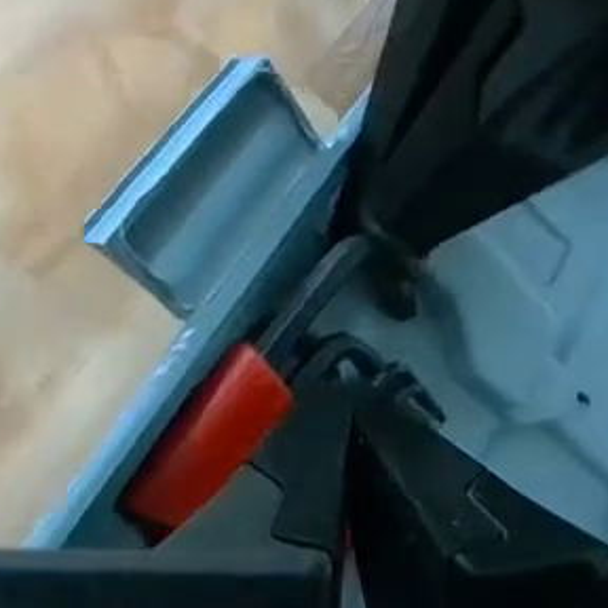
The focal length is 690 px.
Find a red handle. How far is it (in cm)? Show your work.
Position in the image: (212, 429)
Endpoints: (139, 522), (271, 366)
Span in the image = sqrt((271 - 139)**2 + (522 - 366)**2) = 204 px
Physical span ~ 3.0 cm
Depth = focal length * physical span / span in the image = 690 * 3.0 / 204 = 10.1 cm
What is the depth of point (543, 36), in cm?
8.5
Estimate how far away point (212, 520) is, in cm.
6.3
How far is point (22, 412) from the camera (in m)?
0.11
